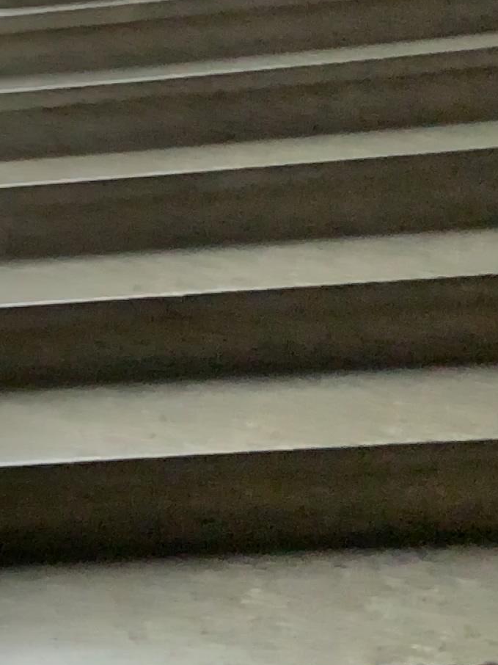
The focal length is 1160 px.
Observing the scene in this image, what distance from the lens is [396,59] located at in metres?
2.54

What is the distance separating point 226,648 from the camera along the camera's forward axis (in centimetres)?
158

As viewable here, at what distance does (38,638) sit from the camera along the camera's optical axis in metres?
1.62

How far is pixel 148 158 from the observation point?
2.38m

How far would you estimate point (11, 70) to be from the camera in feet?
9.35

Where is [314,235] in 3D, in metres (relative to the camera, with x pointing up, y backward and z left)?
(0.19, -2.29, -0.13)

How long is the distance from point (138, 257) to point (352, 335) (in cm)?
44

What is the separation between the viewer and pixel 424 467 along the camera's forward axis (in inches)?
71.0

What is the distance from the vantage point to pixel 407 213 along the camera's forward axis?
229 centimetres

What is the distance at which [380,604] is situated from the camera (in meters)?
1.64

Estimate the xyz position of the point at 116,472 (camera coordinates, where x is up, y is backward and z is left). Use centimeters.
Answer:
(-21, -180, 20)

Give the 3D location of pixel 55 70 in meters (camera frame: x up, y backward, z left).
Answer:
(0.64, -2.79, 0.48)

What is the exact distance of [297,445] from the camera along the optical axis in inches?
70.7
